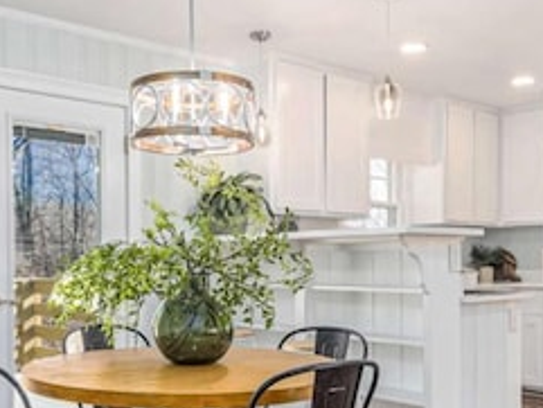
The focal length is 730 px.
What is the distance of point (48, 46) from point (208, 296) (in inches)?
95.1

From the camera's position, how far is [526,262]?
23.3ft

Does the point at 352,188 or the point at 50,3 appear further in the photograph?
the point at 352,188

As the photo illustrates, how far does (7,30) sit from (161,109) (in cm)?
182

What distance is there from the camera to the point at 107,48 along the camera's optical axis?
14.6 feet

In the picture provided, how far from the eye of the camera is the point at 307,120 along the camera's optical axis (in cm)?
526

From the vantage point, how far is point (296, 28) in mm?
4553

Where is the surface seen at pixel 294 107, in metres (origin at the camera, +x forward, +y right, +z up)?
(5.18, 0.13, 0.64)

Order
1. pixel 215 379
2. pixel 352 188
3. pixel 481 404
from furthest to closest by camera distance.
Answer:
pixel 352 188 → pixel 481 404 → pixel 215 379

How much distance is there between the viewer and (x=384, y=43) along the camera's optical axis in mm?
4941

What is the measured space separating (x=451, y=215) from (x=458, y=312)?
290 centimetres

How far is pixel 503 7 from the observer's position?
171 inches

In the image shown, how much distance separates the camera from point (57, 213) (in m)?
4.10

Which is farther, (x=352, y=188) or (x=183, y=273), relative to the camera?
(x=352, y=188)

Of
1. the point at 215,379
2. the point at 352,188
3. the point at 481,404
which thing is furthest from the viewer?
the point at 352,188

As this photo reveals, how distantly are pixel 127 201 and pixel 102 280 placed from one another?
2.26 meters

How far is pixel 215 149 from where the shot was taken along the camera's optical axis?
2774mm

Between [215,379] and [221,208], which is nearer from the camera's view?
[215,379]

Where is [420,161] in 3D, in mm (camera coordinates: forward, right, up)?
(5030, 956, 259)

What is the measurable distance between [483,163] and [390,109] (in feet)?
12.2

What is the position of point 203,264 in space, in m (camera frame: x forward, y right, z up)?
(2.33, -0.22, -0.20)

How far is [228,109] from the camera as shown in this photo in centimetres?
265

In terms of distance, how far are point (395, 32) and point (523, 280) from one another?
3.27m
